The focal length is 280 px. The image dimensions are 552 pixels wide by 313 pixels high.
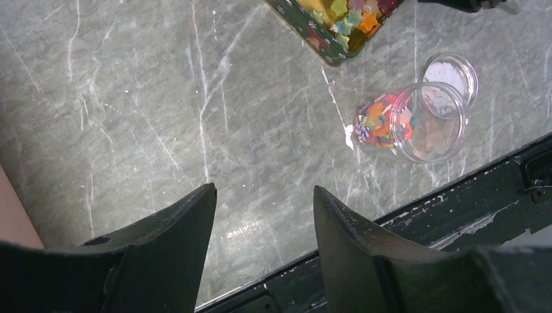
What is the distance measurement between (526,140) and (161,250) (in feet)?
1.757

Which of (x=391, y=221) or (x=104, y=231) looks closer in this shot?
(x=104, y=231)

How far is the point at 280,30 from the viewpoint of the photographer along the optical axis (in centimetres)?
34.5

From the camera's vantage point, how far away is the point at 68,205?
12.47 inches

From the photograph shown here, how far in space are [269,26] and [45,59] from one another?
0.253 m

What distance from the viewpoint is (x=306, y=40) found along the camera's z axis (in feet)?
1.144

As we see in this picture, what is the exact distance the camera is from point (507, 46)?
1.321ft

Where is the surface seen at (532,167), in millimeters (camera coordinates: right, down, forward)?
(381, 14, 412)

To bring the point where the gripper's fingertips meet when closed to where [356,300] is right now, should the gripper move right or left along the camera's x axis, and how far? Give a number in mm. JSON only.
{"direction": "right", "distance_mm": 27}

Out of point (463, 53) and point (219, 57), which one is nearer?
point (219, 57)

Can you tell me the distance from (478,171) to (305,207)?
26.8 cm

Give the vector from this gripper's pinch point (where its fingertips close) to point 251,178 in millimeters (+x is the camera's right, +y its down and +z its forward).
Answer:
(-23, 7, 202)

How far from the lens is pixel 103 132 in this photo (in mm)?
318

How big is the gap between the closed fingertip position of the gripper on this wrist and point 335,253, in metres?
0.062

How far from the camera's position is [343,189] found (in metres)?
0.374

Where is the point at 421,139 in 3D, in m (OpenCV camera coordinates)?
(0.200, -0.026, 0.383)

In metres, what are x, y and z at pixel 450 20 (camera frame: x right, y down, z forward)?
(0.242, -0.190, 0.384)

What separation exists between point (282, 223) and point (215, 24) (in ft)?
0.843

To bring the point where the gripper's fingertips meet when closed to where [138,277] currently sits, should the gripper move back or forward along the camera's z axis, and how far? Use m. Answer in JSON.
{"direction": "back", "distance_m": 0.082}

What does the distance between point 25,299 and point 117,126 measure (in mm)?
320

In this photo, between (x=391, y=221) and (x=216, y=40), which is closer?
(x=216, y=40)

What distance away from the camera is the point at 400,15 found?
371 mm

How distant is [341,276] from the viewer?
8.7 centimetres

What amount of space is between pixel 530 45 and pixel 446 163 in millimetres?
216

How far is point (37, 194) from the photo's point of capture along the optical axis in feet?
1.018
